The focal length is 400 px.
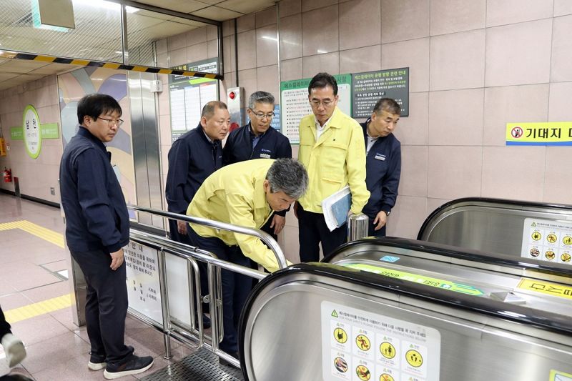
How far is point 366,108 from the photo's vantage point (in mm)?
3879

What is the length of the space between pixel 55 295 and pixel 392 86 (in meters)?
3.79

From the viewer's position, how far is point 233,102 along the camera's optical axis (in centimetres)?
488

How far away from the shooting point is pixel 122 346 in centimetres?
259

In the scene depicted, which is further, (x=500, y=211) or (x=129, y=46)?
(x=129, y=46)

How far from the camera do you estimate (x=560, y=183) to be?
2900mm

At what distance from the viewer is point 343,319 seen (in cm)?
135

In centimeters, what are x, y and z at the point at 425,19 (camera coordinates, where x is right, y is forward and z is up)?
(117, 337, 144)

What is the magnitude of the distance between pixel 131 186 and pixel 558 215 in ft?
19.9

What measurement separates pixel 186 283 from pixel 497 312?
72.5 inches

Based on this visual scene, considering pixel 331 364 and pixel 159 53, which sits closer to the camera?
pixel 331 364

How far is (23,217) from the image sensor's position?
7734 mm

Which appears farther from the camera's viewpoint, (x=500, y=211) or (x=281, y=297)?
(x=500, y=211)

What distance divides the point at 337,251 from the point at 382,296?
0.82 meters

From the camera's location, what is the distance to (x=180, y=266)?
2.45m

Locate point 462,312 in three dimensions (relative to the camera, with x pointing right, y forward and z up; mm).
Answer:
(478, 1083, -330)

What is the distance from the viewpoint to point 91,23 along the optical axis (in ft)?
12.3

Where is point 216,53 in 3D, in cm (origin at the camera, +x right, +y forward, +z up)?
(-88, 502, 172)

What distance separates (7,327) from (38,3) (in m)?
2.69

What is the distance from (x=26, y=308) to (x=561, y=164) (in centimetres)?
457

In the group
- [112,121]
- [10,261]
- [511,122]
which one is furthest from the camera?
[10,261]

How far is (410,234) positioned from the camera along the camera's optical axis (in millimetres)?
3688

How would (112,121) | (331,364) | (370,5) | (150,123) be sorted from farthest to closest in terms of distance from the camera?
(150,123), (370,5), (112,121), (331,364)
